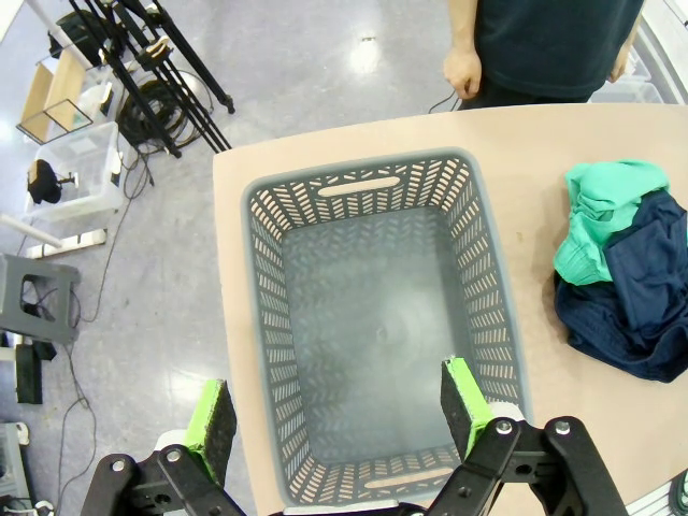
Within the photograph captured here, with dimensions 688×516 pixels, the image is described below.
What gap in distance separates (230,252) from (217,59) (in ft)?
5.085

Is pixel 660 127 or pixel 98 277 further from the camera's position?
pixel 98 277

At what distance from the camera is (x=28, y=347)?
1.295 meters

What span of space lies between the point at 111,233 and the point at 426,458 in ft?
5.099

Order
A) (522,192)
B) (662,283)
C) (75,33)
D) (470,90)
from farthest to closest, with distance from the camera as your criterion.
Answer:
(75,33) → (470,90) → (522,192) → (662,283)

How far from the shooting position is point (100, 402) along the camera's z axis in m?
1.288

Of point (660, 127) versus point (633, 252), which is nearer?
point (633, 252)

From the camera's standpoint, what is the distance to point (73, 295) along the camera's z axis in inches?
55.13

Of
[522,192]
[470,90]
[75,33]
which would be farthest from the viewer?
[75,33]

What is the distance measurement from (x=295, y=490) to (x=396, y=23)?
186.5 centimetres

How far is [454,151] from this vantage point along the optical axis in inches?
13.63

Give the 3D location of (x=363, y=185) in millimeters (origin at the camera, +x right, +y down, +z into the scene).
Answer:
(21, -78, 392)

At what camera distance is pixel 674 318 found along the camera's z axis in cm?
36.4

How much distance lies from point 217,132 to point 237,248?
933 millimetres

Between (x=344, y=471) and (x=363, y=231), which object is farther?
(x=363, y=231)

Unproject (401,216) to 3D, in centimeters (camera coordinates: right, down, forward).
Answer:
(7.0, -5.4, 46.0)

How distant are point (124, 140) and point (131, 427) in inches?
48.49

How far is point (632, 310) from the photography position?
34.6 cm

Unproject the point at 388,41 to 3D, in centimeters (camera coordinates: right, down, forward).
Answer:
(20.5, -99.7, 155.7)

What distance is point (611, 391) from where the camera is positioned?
39.8 cm

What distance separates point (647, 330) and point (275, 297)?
0.441 m

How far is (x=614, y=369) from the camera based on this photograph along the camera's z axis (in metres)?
0.404

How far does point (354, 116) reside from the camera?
1.474 m
